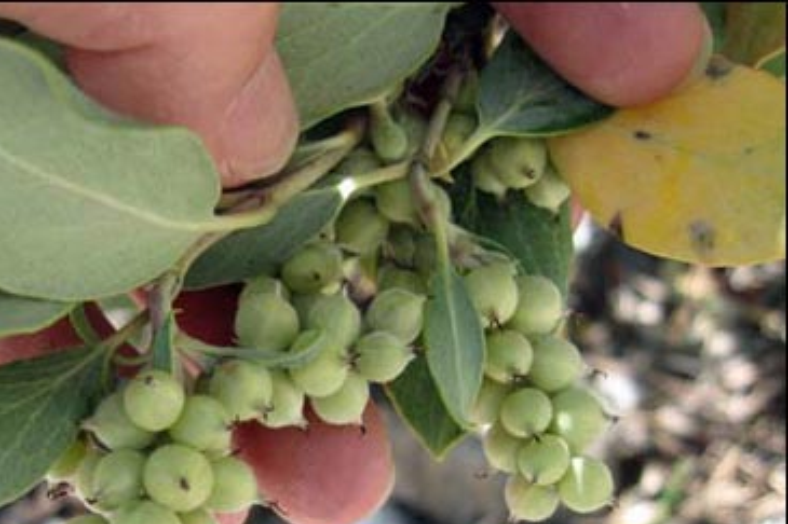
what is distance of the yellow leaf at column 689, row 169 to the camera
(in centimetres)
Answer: Approx. 27.8 centimetres
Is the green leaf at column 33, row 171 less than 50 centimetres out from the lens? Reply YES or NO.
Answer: YES
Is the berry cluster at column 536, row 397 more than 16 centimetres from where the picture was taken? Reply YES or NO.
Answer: YES
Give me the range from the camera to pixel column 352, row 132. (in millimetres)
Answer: Approx. 294 millimetres
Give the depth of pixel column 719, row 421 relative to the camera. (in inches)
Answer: Approx. 26.4 inches
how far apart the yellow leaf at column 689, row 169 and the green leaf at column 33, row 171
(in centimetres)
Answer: Approx. 7.4 centimetres
